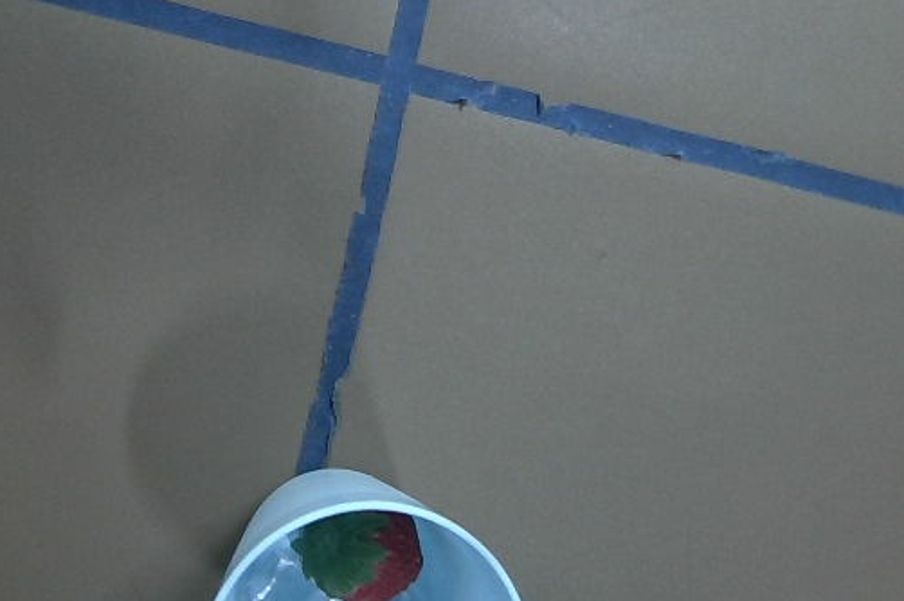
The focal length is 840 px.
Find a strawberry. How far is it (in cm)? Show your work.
Position in the image: (359, 555)
Endpoints: (305, 573), (418, 545)
Size in the image = √((418 − 305)² + (573 − 545)²) = 116 px
True size ≈ 3.5 cm
Distance = focal length × true size / size in the image = 840 × 3.5 / 116 = 25.3 cm
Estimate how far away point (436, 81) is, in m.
0.274
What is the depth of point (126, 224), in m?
0.263
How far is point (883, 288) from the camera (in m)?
0.292
